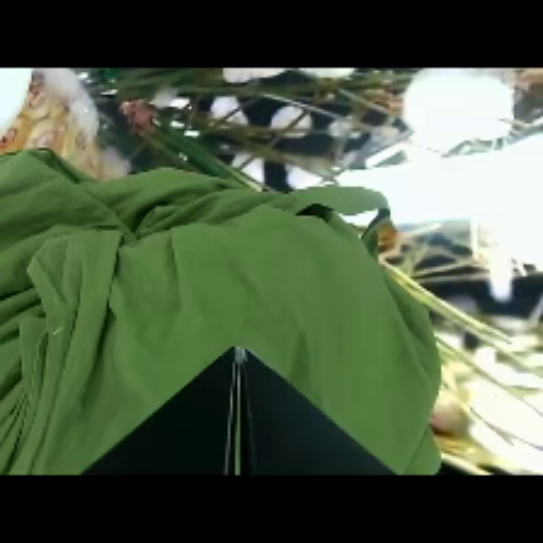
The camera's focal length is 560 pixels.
### Camera-to-spot at [490, 129] range?
1) 0.423 metres 2) 0.851 metres
1)

### What distance is the spot at [231, 168] from the camera at?
1) 1.228 metres 2) 0.490 metres 3) 0.309 metres 4) 0.775 metres
2)

### Tell me the distance from the viewpoint to the spot at [452, 437].
1) 0.389 metres 2) 0.151 metres 3) 0.242 metres
1)

### Distance from camera to the spot at [466, 323]: does it exceed 0.7 metres?
1) Yes 2) No
2)

